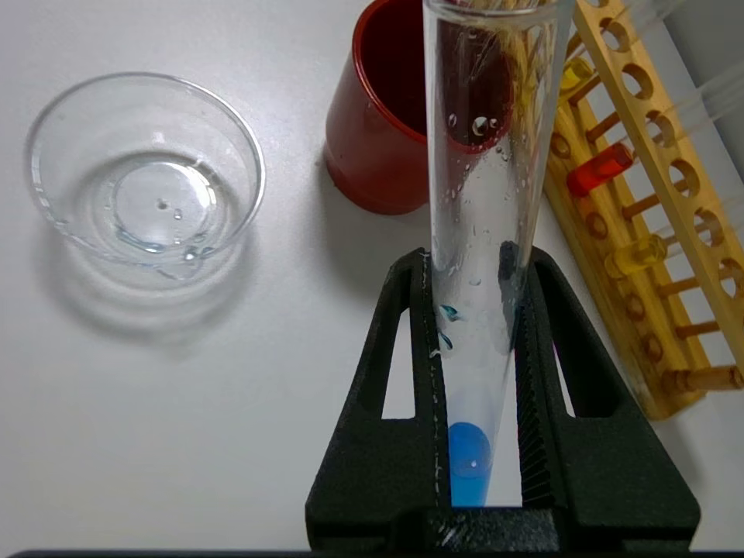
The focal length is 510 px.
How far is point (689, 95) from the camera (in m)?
0.442
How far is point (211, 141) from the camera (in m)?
0.258
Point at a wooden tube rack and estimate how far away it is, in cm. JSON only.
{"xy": [672, 377], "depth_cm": 31.7}
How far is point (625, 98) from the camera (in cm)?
26.8
